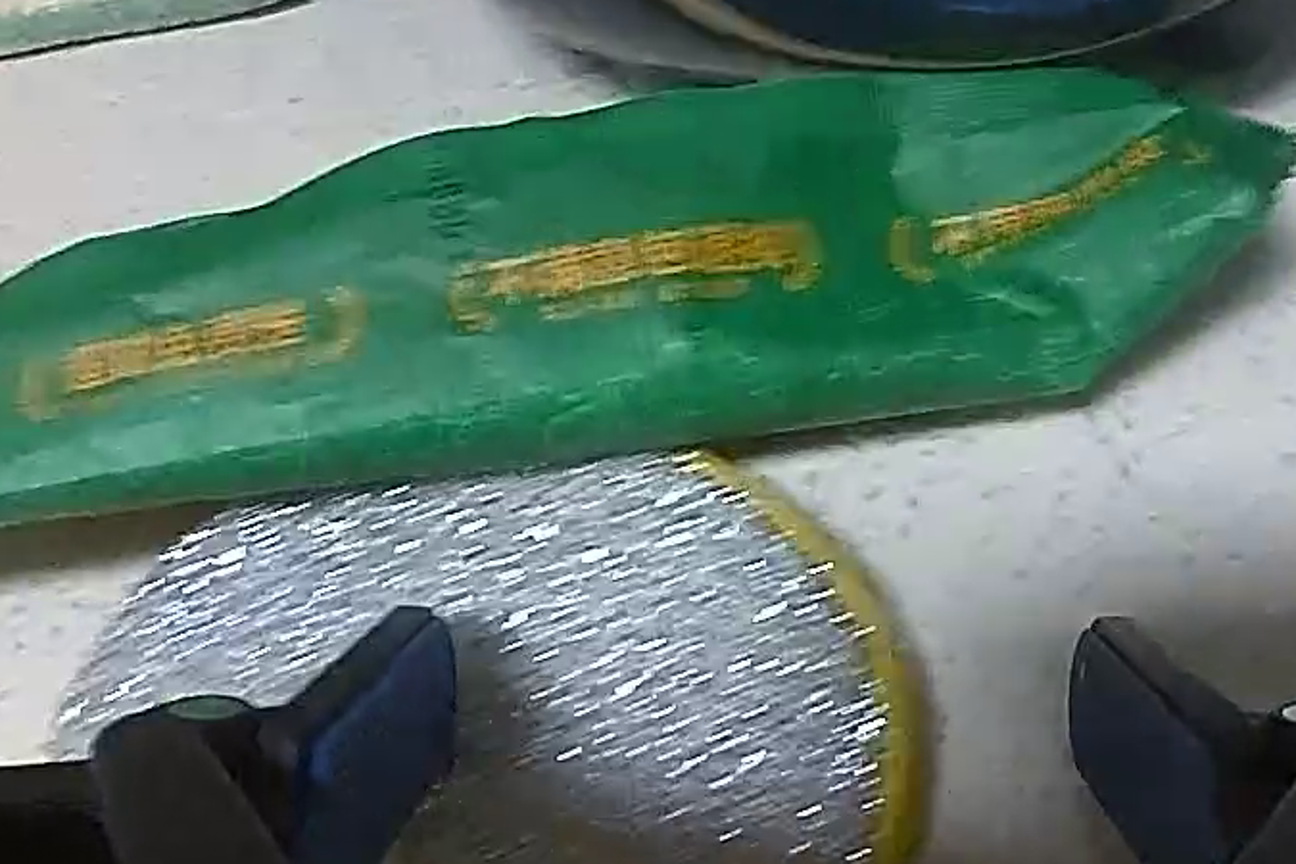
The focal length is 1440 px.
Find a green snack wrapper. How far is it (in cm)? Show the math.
Pixel: (697, 264)
Edge pixels: (431, 137), (475, 472)
Apparent size = √((475 − 431)² + (472 − 137)²) = 338 px
Real size ≈ 4.4 cm
Distance from the camera = focal length × real size / apparent size = 1440 × 4.4 / 338 = 18.7 cm
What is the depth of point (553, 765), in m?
0.152
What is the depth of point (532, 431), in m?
0.170
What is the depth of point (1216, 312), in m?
0.203
